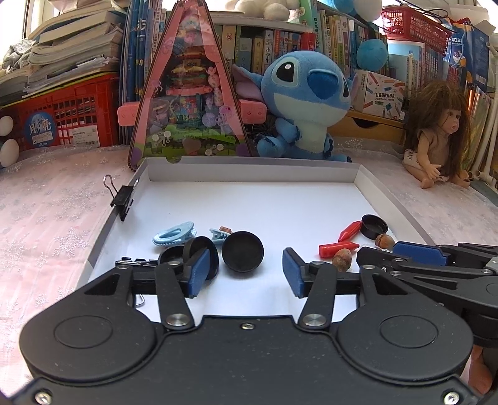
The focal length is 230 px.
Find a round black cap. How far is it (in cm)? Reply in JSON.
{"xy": [242, 250], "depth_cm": 18.0}
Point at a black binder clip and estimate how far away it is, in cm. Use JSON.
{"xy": [122, 201], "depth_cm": 18.9}
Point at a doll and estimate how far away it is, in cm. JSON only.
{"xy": [442, 134], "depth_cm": 35.8}
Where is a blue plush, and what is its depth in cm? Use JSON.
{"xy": [308, 100], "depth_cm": 29.6}
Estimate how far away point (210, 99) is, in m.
0.295
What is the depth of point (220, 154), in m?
0.329
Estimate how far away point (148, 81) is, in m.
0.252
